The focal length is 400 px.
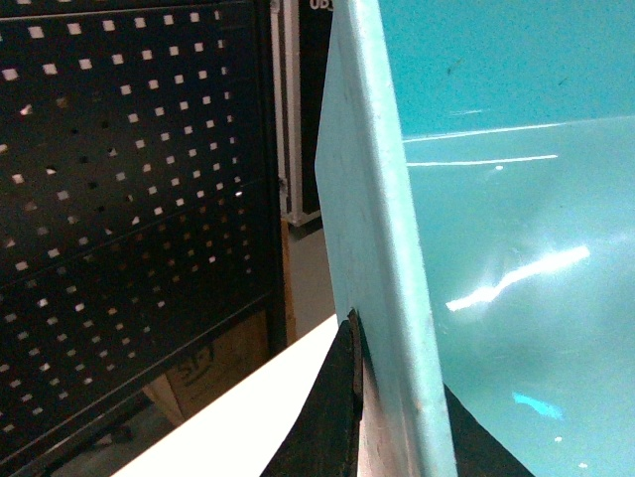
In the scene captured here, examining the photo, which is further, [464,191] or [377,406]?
[464,191]

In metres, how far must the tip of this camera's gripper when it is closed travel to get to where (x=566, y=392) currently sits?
0.103

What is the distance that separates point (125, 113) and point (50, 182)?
12.4 cm

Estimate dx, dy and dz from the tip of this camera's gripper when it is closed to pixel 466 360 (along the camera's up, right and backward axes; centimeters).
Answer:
(-1.9, 4.4, -5.0)

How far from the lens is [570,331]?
15.8 centimetres

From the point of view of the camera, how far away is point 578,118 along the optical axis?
0.168m

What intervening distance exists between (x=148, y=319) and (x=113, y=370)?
94mm

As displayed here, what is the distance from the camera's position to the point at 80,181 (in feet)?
1.679

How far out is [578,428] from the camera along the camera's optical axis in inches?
5.82

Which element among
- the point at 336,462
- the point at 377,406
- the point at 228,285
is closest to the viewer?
the point at 336,462

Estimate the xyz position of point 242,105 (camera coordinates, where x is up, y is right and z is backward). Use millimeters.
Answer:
(222, -131, -627)

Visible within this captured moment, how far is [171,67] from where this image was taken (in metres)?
0.531

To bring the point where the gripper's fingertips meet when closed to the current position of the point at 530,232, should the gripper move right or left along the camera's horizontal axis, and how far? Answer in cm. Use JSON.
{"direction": "right", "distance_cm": 7.3}

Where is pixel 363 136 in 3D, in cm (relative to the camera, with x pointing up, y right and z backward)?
(1.8, 0.6, -6.3)

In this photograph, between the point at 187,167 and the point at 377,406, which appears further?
the point at 187,167

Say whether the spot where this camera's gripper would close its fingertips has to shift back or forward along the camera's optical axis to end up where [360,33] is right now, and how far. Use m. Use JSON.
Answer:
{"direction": "back", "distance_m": 0.041}

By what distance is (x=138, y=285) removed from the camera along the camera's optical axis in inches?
24.99

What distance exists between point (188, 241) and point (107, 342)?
7.75 inches

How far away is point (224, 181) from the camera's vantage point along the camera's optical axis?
67.4 centimetres

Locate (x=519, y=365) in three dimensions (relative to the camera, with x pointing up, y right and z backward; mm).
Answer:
(-45, 73, -153)

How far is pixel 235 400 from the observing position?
602 mm

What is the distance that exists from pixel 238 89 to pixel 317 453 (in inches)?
24.64

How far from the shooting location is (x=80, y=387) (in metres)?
0.622

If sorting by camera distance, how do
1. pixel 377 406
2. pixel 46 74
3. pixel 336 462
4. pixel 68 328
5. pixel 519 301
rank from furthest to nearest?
pixel 68 328 > pixel 46 74 > pixel 519 301 > pixel 377 406 > pixel 336 462

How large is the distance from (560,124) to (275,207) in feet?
2.000

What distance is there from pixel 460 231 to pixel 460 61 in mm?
61

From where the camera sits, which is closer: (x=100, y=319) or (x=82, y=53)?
(x=82, y=53)
